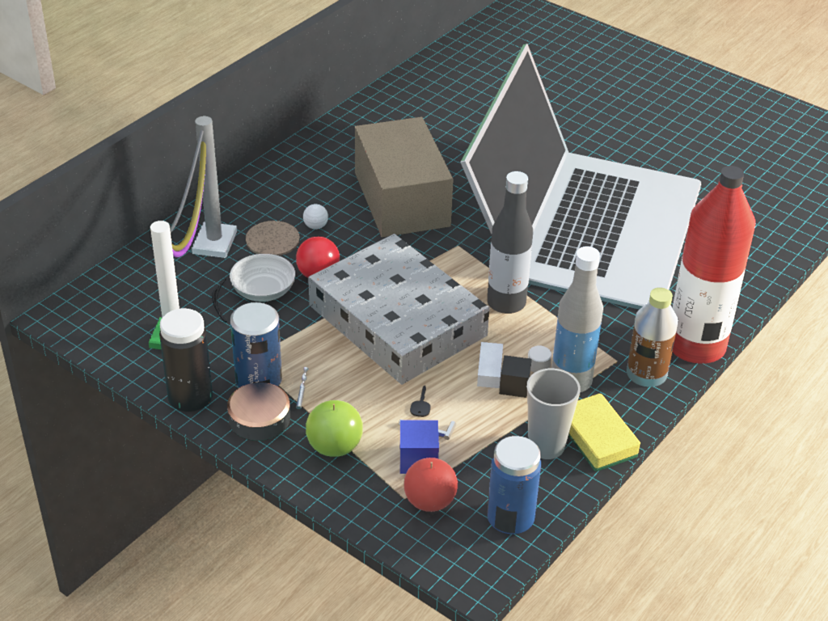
[request] For a two-finger grasp, how wide is the coaster, in cm? A rough figure will do. Write numbers in words.
[reply] eight centimetres
[request] Could you tell me whether the bottle seen at <511, 250> would fit into a gap 12 centimetres wide? Answer yes or no.
[reply] yes
[request] Quick check: width of the can seen at <256, 344>, in cm? A rough figure will do. Write numbers in words.
[reply] six centimetres
